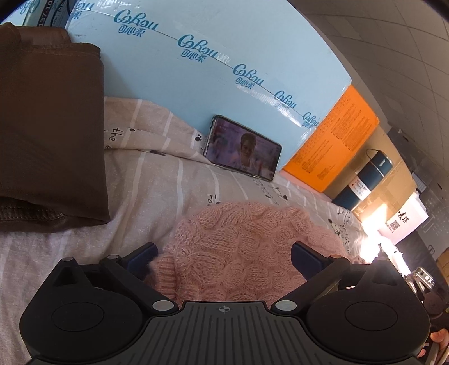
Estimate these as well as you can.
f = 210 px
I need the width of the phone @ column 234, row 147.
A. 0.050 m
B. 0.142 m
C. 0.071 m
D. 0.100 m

C

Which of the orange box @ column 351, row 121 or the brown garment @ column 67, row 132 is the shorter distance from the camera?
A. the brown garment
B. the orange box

A

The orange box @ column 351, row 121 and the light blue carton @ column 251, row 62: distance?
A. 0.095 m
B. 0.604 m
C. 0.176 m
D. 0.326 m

D

